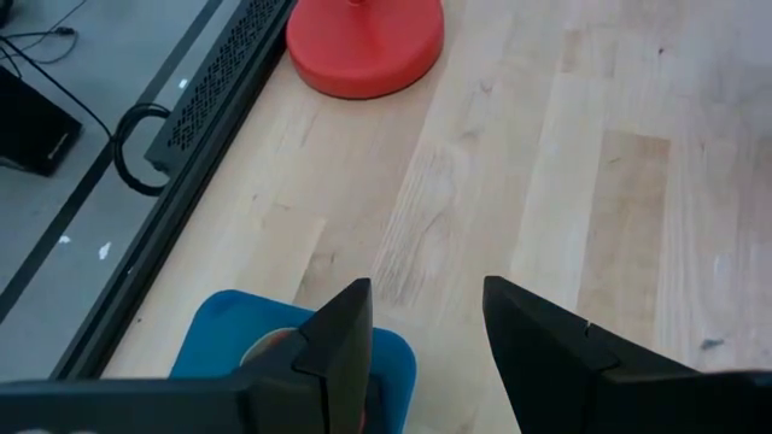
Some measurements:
Hand cam up/down from the gripper axis for the bin near (229, 344) = Down.
the bin near (229, 344) ahead of fingertips along the gripper's axis = 10 cm.
the bin near (229, 344) left/right from fingers = Left: 11 cm.
